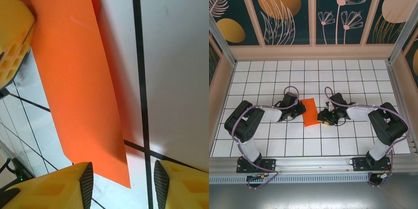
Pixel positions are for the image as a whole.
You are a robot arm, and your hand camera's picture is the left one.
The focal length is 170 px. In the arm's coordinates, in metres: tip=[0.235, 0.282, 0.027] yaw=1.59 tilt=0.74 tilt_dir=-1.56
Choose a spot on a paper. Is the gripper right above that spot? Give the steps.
Paper: pixel (81, 96)
Going straight down, the gripper lands at: (142, 153)
Offset right in the image ≈ -0.051 m
Offset up in the image ≈ 0.026 m
Image right, in the arm's axes = (cos(yaw), sin(yaw)) = (cos(1.59), sin(1.59)) = (-0.019, 1.000)
Image up, in the arm's axes = (-sin(yaw), cos(yaw)) = (-1.000, -0.019)
Move = offset right × image right + offset up × image up = -0.051 × (-0.019, 1.000) + 0.026 × (-1.000, -0.019) = (-0.025, -0.051) m
New position = tip + move = (0.235, 0.282) + (-0.025, -0.051) = (0.210, 0.231) m
Distance to move = √((-0.025)² + (-0.051)²) = 0.057 m
Lined up (within 0.02 m)? 0.057 ≥ 0.02, so no
